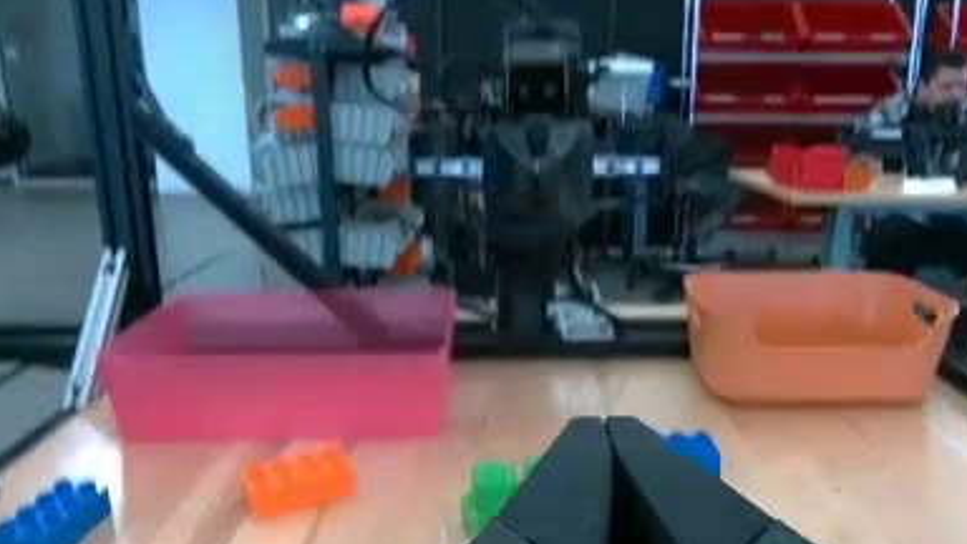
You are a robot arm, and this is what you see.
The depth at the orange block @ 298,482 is 48.6 cm.
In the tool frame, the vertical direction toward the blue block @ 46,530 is down.
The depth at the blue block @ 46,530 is 42.7 cm.
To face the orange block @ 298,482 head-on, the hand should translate 14.6 cm to the left and 21.3 cm down.
